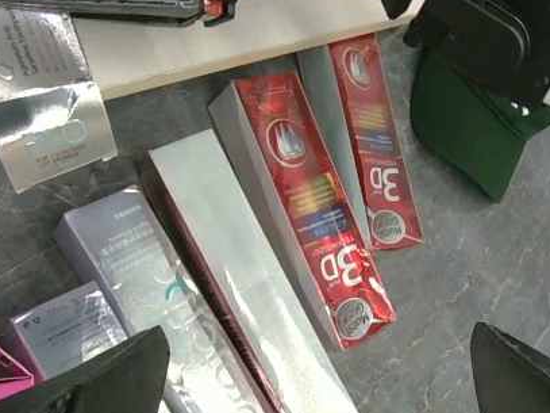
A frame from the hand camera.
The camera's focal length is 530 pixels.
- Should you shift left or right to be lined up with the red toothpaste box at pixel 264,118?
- Left
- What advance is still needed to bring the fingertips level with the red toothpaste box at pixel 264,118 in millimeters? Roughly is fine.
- 228mm
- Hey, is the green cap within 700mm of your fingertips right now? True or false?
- True
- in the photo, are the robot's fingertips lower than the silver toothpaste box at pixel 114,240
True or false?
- True
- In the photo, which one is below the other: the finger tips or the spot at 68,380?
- The spot at 68,380
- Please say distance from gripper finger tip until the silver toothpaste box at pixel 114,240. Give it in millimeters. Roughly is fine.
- 178mm
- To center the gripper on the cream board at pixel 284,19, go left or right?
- Left
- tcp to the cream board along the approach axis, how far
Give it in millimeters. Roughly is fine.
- 275mm
